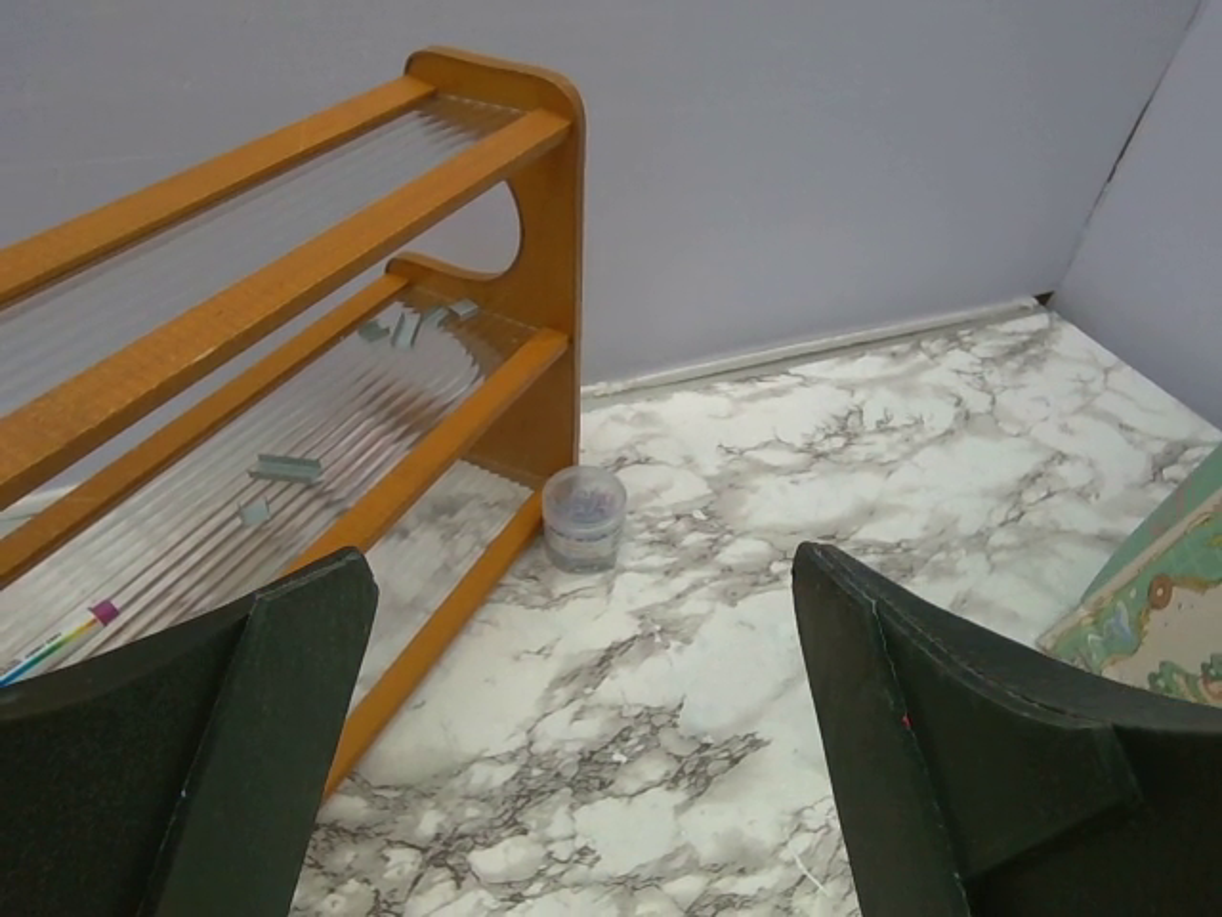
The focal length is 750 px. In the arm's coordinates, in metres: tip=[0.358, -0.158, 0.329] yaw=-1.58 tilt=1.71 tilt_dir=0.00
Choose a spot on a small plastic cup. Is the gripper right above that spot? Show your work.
Small plastic cup: pixel (583, 516)
Going straight down, the gripper lands: below the picture
Gap right in the picture ≈ -0.003 m
Gap up in the picture ≈ 0.255 m
Picture right, in the arm's axes = (cos(yaw), sin(yaw)) = (cos(-1.58), sin(-1.58)) = (-0.009, -1.000)
Picture up, in the arm's axes = (-sin(yaw), cos(yaw)) = (1.000, -0.009)
Move = gap right × picture right + gap up × picture up = -0.003 × (-0.009, -1.000) + 0.255 × (1.000, -0.009) = (0.255, 0.001) m
Goal = tip + move = (0.358, -0.158) + (0.255, 0.001) = (0.613, -0.157) m
Distance to move = √(0.255² + 0.001²) = 0.255 m
Lined up (within 0.02 m)? 0.255 ≥ 0.02, so no
